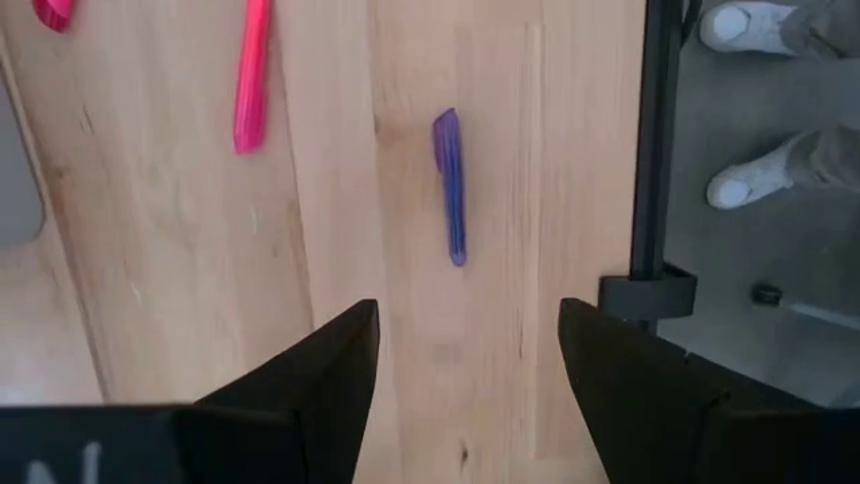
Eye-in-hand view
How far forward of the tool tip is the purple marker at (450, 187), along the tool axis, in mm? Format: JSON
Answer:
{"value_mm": 147}
